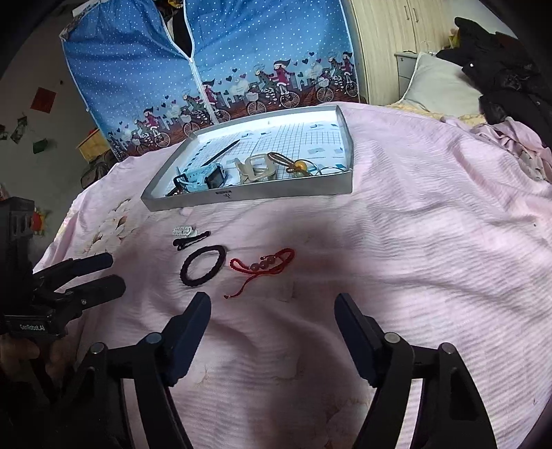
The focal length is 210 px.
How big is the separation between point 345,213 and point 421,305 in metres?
0.13

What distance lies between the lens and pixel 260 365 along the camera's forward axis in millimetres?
133

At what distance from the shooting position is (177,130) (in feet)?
3.17

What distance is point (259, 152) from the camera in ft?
1.15

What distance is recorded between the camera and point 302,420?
0.330ft

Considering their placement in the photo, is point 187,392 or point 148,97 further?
point 148,97

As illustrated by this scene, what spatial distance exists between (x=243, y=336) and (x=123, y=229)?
1.030ft

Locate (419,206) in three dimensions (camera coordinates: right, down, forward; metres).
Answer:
(0.159, -0.037, 0.188)

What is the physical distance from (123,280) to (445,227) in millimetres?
292

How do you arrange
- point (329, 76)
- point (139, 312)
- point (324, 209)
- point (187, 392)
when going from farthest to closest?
point (329, 76) > point (324, 209) > point (139, 312) > point (187, 392)

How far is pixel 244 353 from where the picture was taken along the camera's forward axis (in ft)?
0.46

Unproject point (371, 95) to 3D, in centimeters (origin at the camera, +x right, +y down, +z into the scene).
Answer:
(54.8, -80.7, 88.2)

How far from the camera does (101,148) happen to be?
1.09 meters

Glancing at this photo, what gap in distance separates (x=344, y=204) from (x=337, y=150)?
125 mm

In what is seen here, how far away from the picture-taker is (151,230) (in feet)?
0.97

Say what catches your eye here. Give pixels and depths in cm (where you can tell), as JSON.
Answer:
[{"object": "black hair ring", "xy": [203, 270]}, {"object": "red cord bracelet", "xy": [264, 266]}, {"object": "bed", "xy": [431, 242], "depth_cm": 15.8}]

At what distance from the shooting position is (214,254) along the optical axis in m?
0.22

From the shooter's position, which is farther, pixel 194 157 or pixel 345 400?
pixel 194 157
